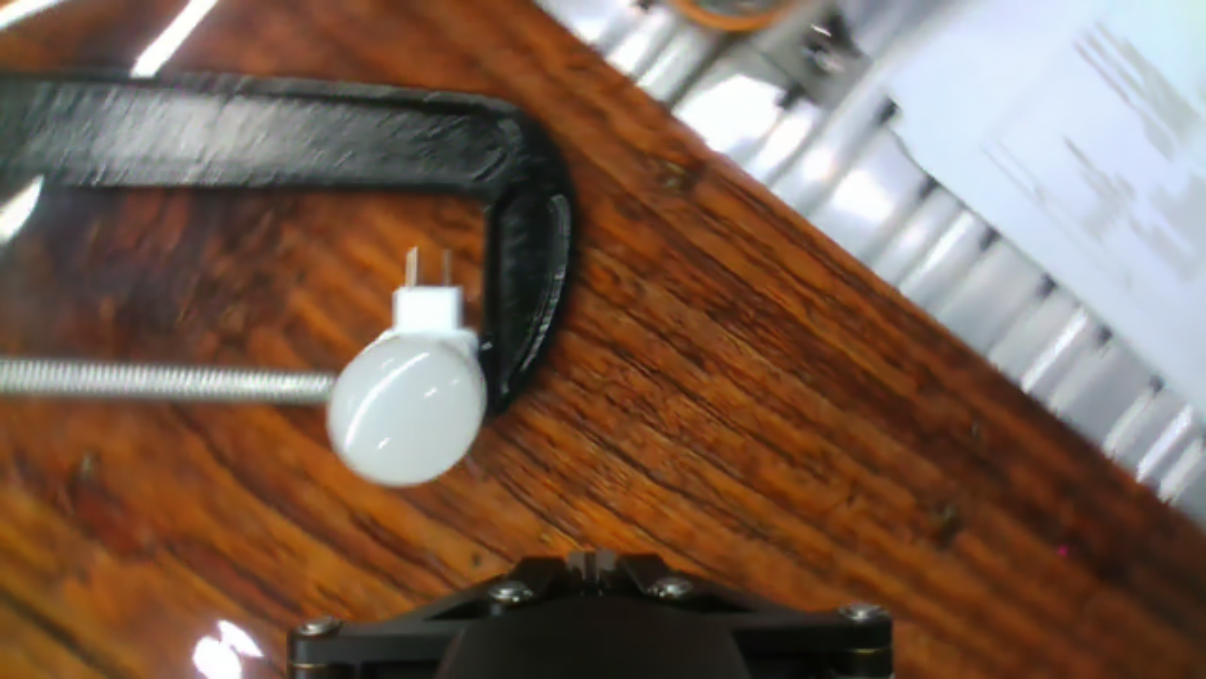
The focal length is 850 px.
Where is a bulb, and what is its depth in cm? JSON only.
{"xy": [407, 395], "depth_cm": 28.3}
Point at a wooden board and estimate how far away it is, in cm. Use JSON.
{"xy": [760, 430], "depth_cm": 40.7}
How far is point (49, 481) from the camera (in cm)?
37.4
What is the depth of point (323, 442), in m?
0.386
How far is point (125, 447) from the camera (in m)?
0.377
